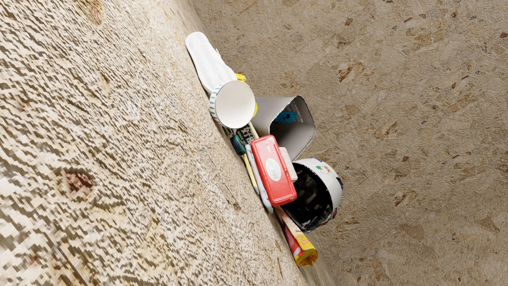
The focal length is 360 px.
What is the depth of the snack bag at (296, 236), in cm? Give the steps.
Edge pixels: (279, 206), (303, 266)
Physical span: about 20.7 cm
Apparent span = sqrt((303 - 279)^2 + (266 - 206)^2) = 65 px
Distance = focal length * physical span / apparent span = 360 * 20.7 / 65 = 114.6 cm
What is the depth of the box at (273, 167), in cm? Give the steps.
Edge pixels: (258, 138), (282, 205)
Physical span: about 20.0 cm
Apparent span = sqrt((282 - 258)^2 + (205 - 138)^2) = 71 px
Distance = focal length * physical span / apparent span = 360 * 20.0 / 71 = 101.4 cm
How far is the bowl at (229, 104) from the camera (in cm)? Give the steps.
Edge pixels: (233, 80), (233, 129)
Physical span: about 11.8 cm
Apparent span = 129 - 80 = 49 px
Distance = focal length * physical span / apparent span = 360 * 11.8 / 49 = 86.7 cm
